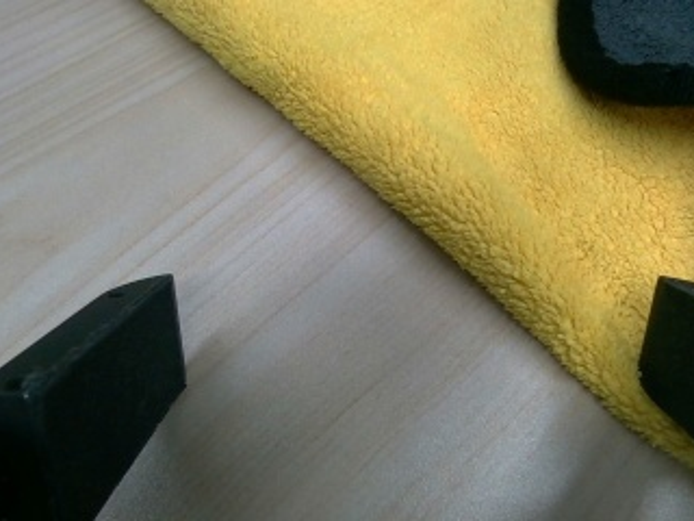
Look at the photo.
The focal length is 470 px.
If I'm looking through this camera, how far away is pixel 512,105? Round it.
13 centimetres
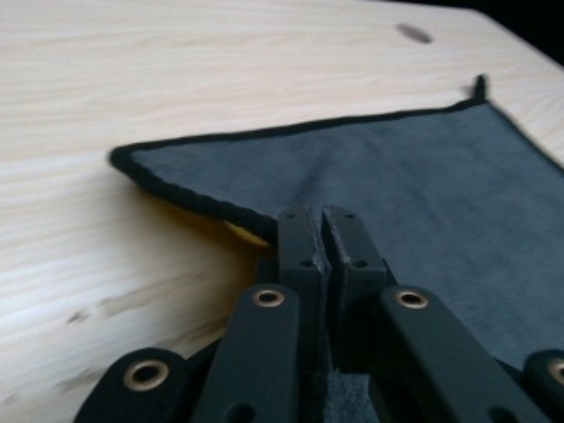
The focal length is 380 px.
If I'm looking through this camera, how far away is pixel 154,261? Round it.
17 centimetres
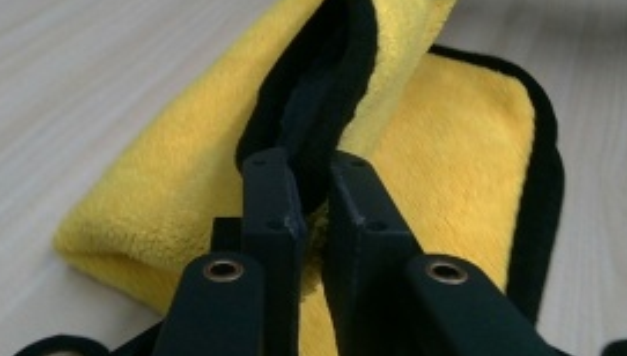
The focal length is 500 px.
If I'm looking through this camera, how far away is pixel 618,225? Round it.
25 centimetres
